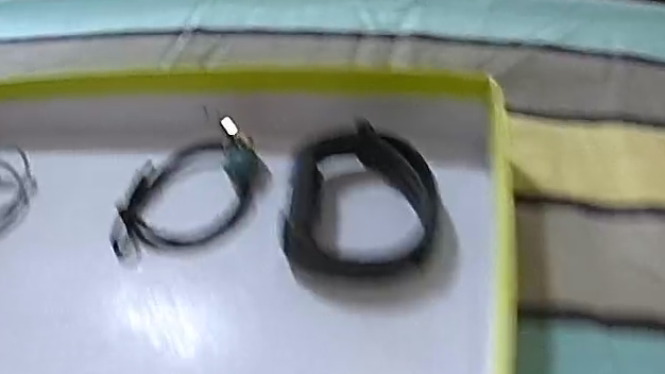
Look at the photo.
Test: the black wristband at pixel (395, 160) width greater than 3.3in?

nope

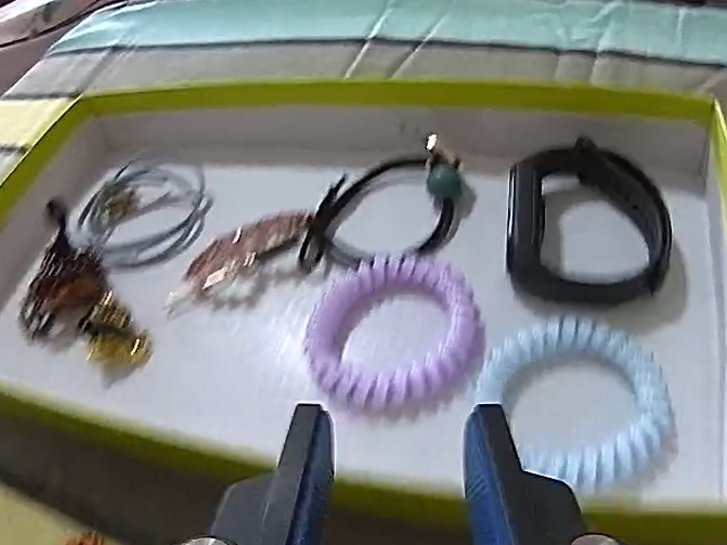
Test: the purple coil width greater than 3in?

nope

